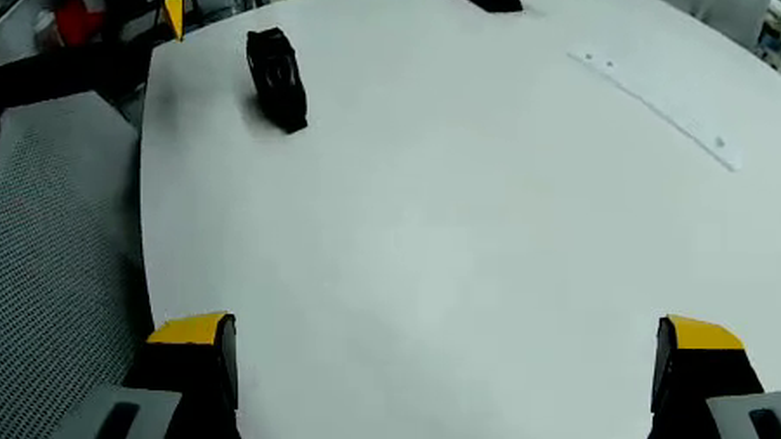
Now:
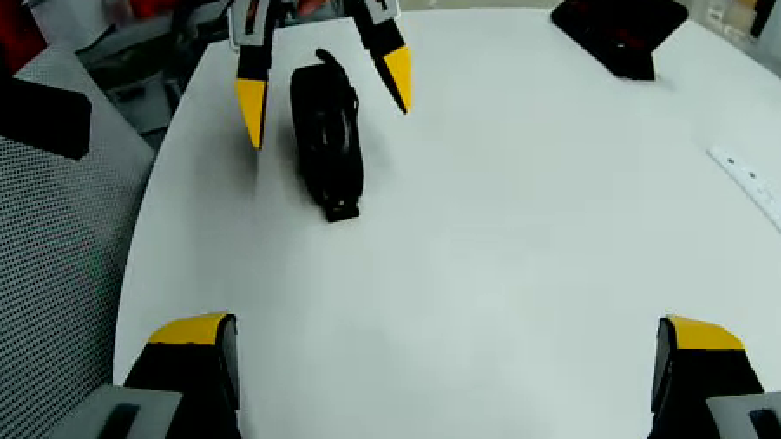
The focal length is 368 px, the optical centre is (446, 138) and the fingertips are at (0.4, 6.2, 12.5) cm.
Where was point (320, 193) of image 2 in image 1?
[277, 118]
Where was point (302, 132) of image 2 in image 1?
[259, 72]
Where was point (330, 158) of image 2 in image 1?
[282, 89]
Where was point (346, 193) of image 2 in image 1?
[295, 113]
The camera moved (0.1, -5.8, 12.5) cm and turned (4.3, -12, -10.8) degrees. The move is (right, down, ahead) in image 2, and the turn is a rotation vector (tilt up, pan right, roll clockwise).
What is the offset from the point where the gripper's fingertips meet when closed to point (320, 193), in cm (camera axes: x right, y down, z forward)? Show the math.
Match in image 1: (277, 118)
Lens distortion: too large to triangulate
Estimated depth ≈ 25.5 cm
Right of the camera ≈ -9.2 cm
Down from the camera ≈ 4.0 cm
Offset = (right, down, depth) − fingertips = (-9.2, 4.0, 25.5) − (0.4, 6.2, 12.5) = (-9.6, -2.2, 13.0) cm
If I closed now, would that point be between the fingertips? no
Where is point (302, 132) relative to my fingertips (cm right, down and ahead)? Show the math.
Match in image 1: (259, 72)
Lens distortion: too large to triangulate
Estimated depth ≈ 24.8 cm
Right of the camera ≈ -10.2 cm
Down from the camera ≈ -0.4 cm
Offset = (right, down, depth) − fingertips = (-10.2, -0.4, 24.8) − (0.4, 6.2, 12.5) = (-10.6, -6.6, 12.3) cm
If I closed now, would that point be between the fingertips? no
